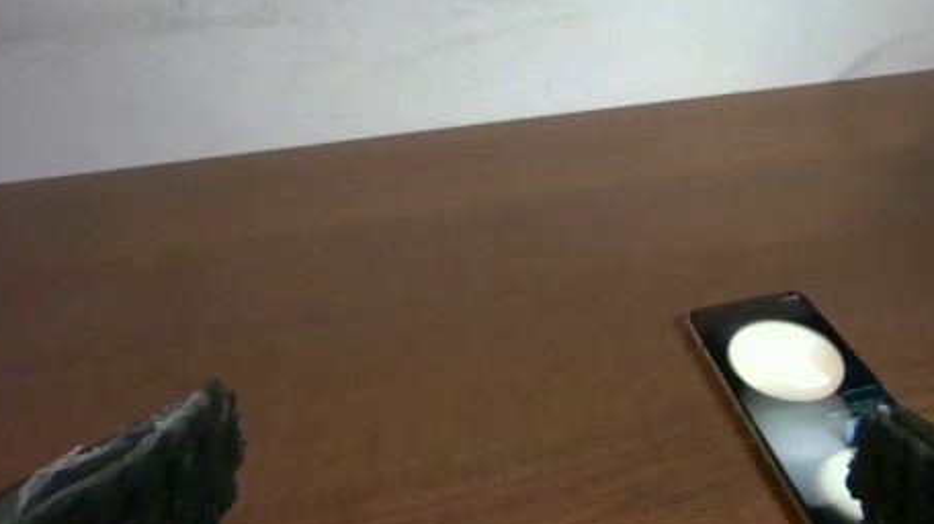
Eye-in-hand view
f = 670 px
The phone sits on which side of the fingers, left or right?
right

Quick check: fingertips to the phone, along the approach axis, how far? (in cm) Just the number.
17.6

